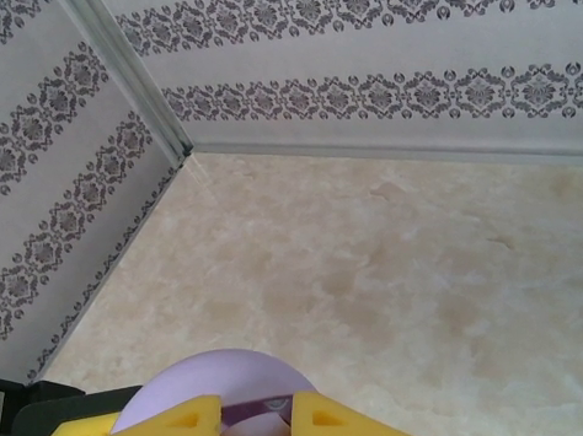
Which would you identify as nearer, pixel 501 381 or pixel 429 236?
pixel 501 381

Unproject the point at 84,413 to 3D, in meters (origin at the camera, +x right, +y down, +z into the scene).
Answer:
(-0.052, 0.050, 0.116)

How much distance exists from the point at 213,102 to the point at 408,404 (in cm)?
54.0

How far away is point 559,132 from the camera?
1.901ft

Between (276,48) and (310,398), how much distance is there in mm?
613

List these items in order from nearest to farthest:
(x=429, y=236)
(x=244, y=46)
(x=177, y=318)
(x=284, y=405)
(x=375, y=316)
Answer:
(x=284, y=405) → (x=375, y=316) → (x=429, y=236) → (x=177, y=318) → (x=244, y=46)

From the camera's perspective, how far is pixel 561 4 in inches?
18.70

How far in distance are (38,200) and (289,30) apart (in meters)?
0.421

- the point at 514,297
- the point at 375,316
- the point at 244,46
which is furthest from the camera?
the point at 244,46

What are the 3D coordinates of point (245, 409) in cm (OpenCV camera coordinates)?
(-0.9, 3.7, 9.2)

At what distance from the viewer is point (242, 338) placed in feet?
1.823

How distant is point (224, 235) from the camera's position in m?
0.678

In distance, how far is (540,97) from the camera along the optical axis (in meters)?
0.556

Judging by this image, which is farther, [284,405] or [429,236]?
[429,236]

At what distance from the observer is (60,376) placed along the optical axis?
0.610 m

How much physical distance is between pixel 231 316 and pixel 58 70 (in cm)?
43.3

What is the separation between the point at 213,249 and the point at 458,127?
357mm

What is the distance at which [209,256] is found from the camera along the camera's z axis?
0.660 metres

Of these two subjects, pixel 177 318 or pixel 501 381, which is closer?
pixel 501 381

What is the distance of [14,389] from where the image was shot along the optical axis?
0.148 metres

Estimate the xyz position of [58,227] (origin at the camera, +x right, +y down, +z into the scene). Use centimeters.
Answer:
(-35.1, 1.5, 70.1)

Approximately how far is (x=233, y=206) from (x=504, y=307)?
386 mm

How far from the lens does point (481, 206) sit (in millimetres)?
565
